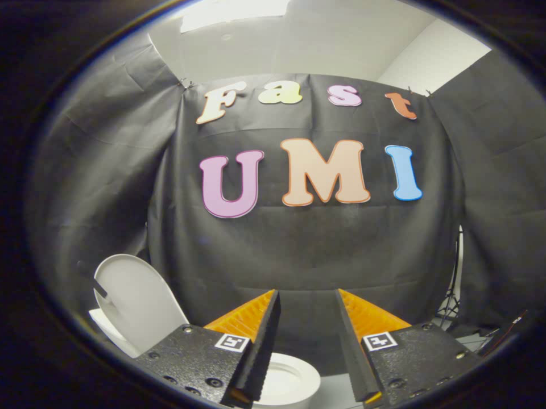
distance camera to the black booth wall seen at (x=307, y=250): 619 millimetres
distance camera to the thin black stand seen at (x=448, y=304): 468 millimetres
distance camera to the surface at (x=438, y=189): 572 millimetres
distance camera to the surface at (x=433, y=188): 585 millimetres
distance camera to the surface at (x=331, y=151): 710 millimetres
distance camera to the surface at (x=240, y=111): 855 millimetres
